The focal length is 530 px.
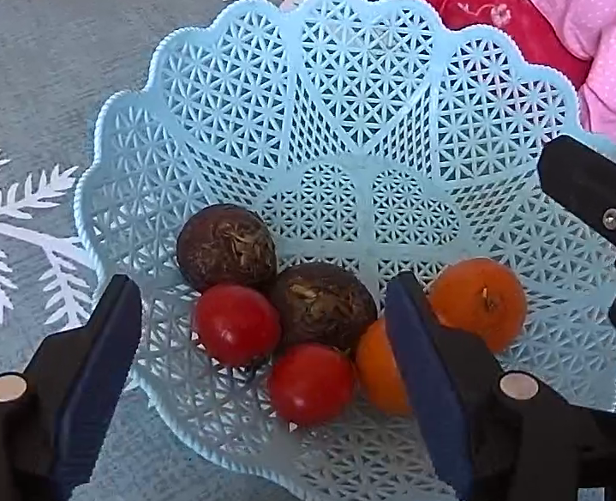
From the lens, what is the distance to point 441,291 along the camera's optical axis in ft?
0.622

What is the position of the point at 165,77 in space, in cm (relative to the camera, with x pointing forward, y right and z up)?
(19.7, -5.7, 6.8)

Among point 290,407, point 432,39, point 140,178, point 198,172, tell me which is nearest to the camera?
point 290,407

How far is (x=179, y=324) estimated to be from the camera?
0.567 feet

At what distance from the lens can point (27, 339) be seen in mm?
177

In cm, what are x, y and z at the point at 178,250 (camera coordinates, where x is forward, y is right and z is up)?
(18.6, -4.6, -0.1)

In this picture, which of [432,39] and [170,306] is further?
[432,39]

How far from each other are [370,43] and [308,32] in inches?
1.23

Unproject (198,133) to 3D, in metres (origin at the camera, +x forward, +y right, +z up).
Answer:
(0.214, -0.046, 0.049)

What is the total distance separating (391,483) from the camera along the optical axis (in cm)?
14.1

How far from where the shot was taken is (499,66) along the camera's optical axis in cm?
22.9

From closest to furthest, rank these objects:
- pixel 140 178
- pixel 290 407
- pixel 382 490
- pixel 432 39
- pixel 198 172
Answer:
1. pixel 382 490
2. pixel 290 407
3. pixel 140 178
4. pixel 198 172
5. pixel 432 39

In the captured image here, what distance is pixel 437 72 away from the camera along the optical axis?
9.48 inches

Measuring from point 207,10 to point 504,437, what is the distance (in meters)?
0.297

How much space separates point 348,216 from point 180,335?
0.311ft

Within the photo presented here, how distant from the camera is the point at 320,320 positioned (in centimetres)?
17.9

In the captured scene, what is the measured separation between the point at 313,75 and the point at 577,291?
154 mm

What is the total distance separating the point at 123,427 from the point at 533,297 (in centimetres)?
16.6

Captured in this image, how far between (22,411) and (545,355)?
17.7 cm

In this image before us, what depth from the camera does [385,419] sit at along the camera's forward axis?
0.178 metres

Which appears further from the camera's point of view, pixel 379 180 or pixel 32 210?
pixel 379 180

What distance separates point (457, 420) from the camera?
8.0 cm
